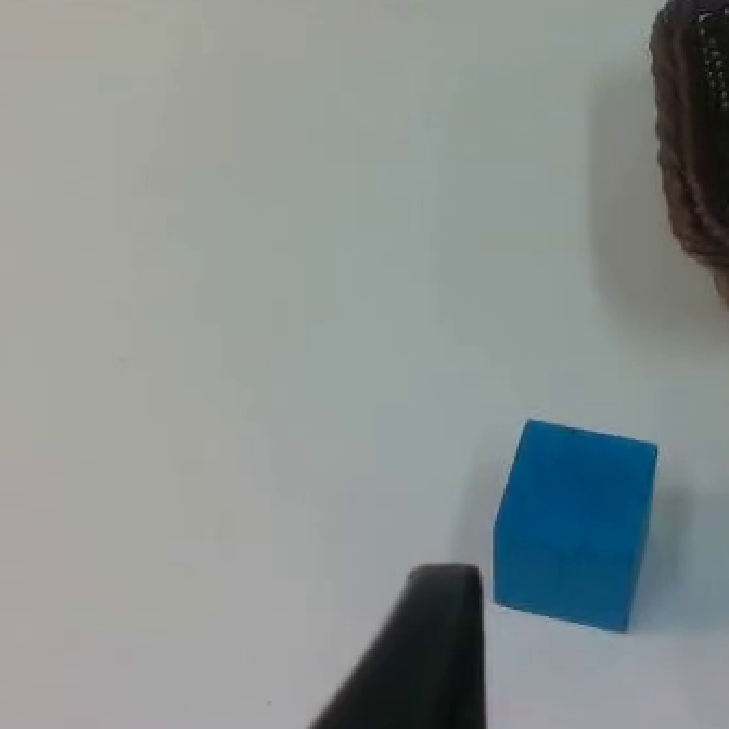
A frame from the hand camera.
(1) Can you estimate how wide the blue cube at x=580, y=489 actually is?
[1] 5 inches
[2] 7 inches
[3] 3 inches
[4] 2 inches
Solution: [4] 2 inches
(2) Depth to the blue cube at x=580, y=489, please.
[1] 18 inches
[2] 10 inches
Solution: [1] 18 inches
